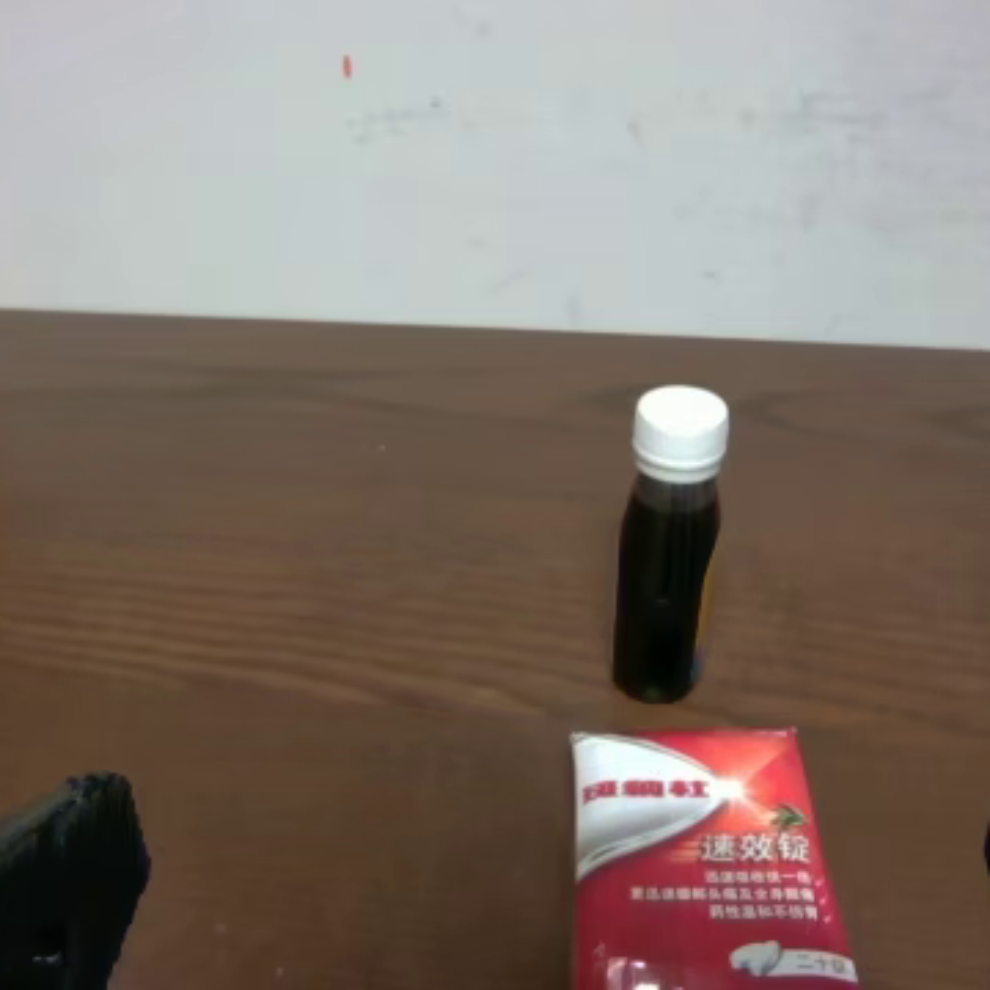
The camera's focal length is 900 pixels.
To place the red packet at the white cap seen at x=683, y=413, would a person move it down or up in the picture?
up
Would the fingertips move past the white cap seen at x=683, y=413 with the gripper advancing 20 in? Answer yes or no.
yes
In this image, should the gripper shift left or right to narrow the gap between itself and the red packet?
right
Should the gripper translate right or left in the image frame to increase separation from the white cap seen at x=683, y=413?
left
